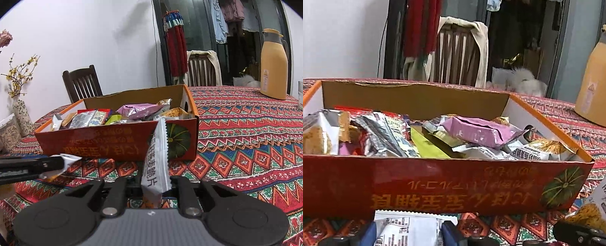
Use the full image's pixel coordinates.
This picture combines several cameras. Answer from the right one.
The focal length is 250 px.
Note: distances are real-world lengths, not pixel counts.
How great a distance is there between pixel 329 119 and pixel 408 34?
1449mm

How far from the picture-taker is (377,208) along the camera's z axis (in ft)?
0.666

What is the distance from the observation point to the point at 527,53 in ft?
12.996

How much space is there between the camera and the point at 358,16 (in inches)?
66.82

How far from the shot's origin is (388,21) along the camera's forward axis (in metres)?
1.719

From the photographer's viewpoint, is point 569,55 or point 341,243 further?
point 569,55

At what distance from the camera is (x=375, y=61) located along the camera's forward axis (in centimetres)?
187.3

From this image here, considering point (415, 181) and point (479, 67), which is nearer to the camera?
point (415, 181)

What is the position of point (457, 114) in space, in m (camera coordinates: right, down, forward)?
(0.005, -0.015, 0.437)

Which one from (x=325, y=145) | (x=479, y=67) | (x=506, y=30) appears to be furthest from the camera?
(x=506, y=30)

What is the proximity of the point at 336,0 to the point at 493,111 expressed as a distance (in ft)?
5.590

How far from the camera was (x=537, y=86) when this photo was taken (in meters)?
3.082

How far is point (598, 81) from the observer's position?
2.248 feet

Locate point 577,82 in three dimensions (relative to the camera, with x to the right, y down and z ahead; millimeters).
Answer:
(1390, -495, 2586)

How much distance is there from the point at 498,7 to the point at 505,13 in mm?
1060

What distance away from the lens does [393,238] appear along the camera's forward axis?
0.410 ft

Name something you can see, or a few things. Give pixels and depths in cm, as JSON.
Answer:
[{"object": "orange carton", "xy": [427, 188], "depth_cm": 20.6}]

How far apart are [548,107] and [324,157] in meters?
0.683
